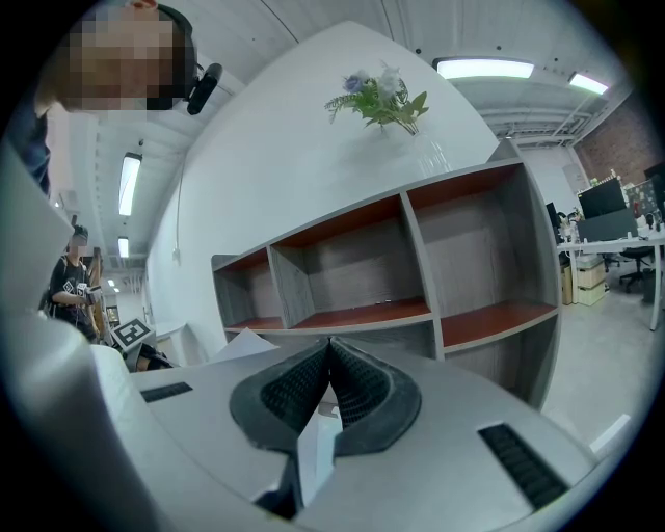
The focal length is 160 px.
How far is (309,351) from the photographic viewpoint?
87mm

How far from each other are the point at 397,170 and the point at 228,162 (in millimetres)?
879

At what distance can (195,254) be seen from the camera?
0.835m

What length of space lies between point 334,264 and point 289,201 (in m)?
0.269

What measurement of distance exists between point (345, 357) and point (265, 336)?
57.9 cm

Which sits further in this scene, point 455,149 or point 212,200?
point 212,200

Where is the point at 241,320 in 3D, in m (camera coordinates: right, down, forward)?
(-0.350, 0.218, 0.529)

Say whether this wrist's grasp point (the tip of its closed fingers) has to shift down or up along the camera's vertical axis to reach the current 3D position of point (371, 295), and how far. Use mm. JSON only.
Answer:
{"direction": "down", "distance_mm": 30}

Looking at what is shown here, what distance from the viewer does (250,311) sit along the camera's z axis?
578 mm

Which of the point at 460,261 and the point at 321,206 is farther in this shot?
the point at 321,206

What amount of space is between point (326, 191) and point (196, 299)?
43.05 inches

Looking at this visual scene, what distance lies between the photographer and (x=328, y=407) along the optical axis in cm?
41.6

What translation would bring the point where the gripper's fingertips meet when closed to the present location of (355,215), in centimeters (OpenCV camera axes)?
(5.2, -15.0, 20.1)

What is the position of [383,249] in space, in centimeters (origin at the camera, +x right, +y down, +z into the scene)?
(12.6, -3.4, 37.9)

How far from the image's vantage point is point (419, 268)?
0.928 feet

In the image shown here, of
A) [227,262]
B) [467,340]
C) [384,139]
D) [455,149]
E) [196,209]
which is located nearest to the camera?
[467,340]

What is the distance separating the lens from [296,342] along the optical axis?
48.9 centimetres

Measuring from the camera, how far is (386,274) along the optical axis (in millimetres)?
377

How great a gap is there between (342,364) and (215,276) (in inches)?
22.66

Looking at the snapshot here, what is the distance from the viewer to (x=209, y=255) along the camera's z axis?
743 millimetres

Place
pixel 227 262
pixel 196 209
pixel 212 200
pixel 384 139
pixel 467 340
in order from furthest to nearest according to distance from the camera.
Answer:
pixel 196 209 > pixel 212 200 > pixel 227 262 > pixel 384 139 > pixel 467 340

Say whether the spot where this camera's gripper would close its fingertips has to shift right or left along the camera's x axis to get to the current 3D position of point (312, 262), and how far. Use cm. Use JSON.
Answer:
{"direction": "left", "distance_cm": 5.6}

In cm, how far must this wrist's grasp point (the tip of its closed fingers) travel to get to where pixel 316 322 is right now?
26.0

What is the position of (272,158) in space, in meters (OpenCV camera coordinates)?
(-0.243, -0.420, 0.537)

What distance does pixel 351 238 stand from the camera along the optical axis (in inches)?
16.25

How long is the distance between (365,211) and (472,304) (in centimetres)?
33.1

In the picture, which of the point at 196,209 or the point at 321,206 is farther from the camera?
the point at 196,209
